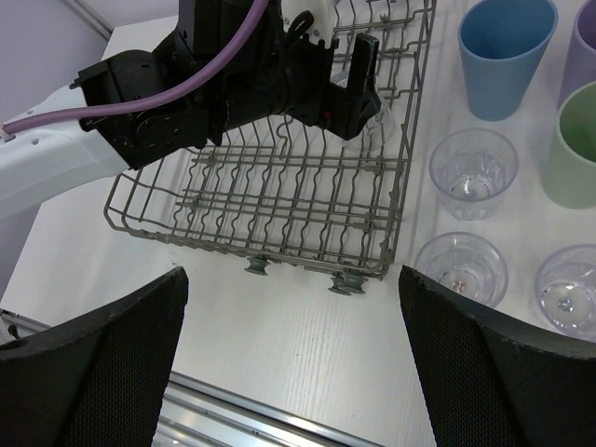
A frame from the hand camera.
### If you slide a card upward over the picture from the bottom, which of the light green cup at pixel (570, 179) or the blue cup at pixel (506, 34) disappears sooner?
the light green cup

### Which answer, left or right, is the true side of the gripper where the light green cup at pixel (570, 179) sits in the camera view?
right

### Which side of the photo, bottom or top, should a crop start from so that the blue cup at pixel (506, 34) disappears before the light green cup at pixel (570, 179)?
top

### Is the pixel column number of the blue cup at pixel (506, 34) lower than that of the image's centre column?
no

